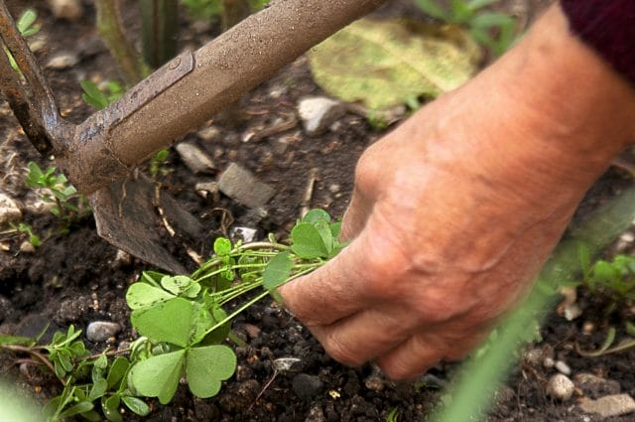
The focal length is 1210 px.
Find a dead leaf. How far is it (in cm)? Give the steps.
Position in the image: (394, 61)
Endpoints: (311, 67), (481, 57)
Size in the image = √((481 − 311)² + (67 − 57)²) = 170 px
Actual size ≈ 9.4 cm
Depth = focal length × actual size ÷ size in the image = 1210 × 9.4 ÷ 170 = 66.9 cm
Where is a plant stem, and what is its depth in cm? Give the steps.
Position in the image: (236, 313)
Endpoints: (202, 336), (268, 292)
Size in the image = √((268 − 202)² + (336 − 292)²) = 79 px
Actual size ≈ 3.0 cm
Depth = focal length × actual size ÷ size in the image = 1210 × 3.0 ÷ 79 = 45.9 cm
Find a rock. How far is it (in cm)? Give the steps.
Position in the image: (244, 187)
Endpoints: (220, 175), (270, 199)
Size in the image = √((270 − 220)² + (199 − 175)²) = 55 px
Actual size ≈ 2.7 cm
Depth = focal length × actual size ÷ size in the image = 1210 × 2.7 ÷ 55 = 59.4 cm
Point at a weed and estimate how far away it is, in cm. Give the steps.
Position in the image: (58, 194)
Endpoints: (29, 163), (80, 217)
Size in the image = √((80 − 29)² + (217 − 163)²) = 74 px
Actual size ≈ 3.5 cm
Depth = focal length × actual size ÷ size in the image = 1210 × 3.5 ÷ 74 = 57.2 cm
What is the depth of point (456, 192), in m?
0.410
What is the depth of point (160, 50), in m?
0.623
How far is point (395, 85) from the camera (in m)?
0.652
